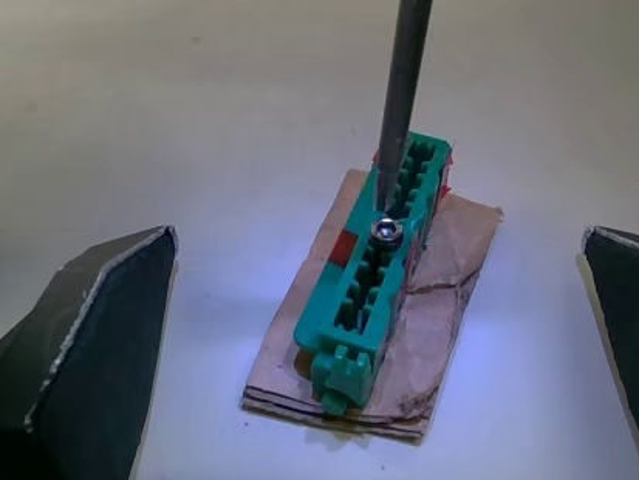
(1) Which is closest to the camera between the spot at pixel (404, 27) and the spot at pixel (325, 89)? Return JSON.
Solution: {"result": "spot at pixel (404, 27)"}
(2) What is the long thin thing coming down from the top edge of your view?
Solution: A dark metal rod, like a screwdriver shaft
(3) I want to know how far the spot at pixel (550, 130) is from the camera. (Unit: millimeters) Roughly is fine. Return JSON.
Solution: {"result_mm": 121}
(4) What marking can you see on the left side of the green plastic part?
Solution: It has a dark red rectangular patch.
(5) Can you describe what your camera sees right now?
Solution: A green plastic part with a screw on it rests on a piece of brown cardboard on a pale surface, with a metal rod reaching down to it and dark gripper fingers at both sides.
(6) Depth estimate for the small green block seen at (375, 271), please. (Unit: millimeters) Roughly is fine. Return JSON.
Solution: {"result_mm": 90}
